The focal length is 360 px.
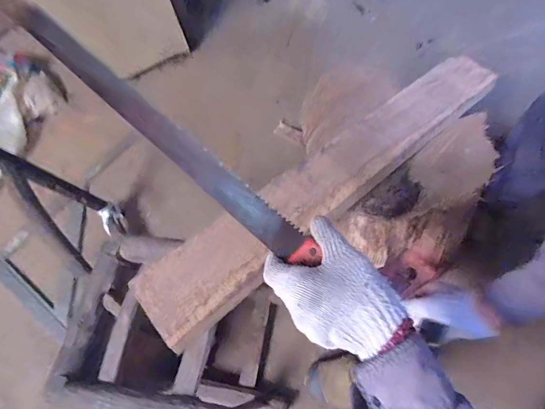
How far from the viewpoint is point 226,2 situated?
4.608 ft

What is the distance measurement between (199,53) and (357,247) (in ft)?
3.41

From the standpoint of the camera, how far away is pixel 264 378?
2.636 ft

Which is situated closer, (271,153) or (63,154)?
(63,154)

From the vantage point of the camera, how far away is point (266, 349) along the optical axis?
0.83 m

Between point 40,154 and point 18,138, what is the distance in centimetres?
8.5

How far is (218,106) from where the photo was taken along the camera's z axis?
150.8cm

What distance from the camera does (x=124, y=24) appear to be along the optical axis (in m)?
1.22

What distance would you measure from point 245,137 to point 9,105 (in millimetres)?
811

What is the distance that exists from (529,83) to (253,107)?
1.10 meters

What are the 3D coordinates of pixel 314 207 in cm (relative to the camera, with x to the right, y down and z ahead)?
(6.6, 0.4, 55.8)

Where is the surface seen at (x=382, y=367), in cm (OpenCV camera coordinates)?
(9.3, 13.7, 29.8)

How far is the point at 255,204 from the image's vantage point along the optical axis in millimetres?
374

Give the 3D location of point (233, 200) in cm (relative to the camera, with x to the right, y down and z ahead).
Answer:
(-3.9, -0.5, 37.3)

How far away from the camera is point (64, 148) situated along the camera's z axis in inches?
53.80

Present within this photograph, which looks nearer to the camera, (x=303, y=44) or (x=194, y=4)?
(x=194, y=4)

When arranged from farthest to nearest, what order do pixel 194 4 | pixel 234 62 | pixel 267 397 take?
pixel 234 62, pixel 194 4, pixel 267 397

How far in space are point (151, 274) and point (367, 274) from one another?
12.62 inches

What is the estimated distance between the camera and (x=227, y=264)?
522 mm

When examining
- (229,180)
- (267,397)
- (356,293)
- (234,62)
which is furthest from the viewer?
(234,62)

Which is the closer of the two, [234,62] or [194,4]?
[194,4]

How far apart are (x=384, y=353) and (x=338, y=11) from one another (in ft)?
5.12

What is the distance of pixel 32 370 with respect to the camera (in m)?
0.92
